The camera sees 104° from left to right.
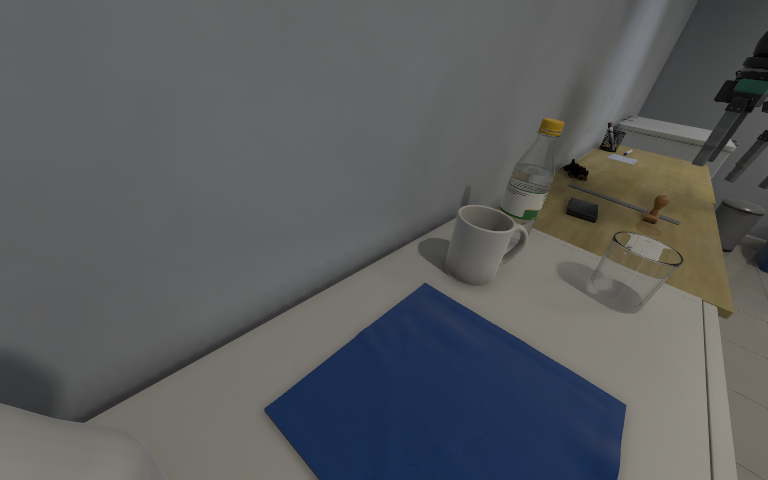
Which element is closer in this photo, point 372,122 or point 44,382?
point 44,382

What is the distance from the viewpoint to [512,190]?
50.3 cm

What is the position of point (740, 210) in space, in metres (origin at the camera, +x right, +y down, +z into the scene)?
(2.704, -0.224, 2.304)

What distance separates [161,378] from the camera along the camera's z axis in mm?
289

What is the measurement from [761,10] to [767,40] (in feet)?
9.58

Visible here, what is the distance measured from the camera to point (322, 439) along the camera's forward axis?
25.0 centimetres

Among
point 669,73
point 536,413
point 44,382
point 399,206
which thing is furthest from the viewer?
point 669,73

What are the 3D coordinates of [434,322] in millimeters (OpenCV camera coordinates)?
(61, 100, 369)

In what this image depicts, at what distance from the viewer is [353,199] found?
0.38 meters

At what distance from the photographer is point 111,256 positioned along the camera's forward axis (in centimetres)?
21.6

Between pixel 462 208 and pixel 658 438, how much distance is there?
0.32 metres

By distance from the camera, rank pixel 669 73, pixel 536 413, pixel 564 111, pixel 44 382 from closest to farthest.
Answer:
pixel 44 382
pixel 536 413
pixel 564 111
pixel 669 73

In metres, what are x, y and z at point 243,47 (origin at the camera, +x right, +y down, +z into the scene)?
(-0.102, -0.139, 0.220)

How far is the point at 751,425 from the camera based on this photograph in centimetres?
119.0

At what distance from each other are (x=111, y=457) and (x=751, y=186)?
3899 millimetres

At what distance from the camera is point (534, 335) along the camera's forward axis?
0.38 meters

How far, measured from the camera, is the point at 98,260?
211mm

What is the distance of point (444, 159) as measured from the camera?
0.51 m

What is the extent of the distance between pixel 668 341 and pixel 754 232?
345.3 centimetres

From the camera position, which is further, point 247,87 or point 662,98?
point 662,98

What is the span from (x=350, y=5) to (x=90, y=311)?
32.0 cm

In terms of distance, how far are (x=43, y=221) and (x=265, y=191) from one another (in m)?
0.14
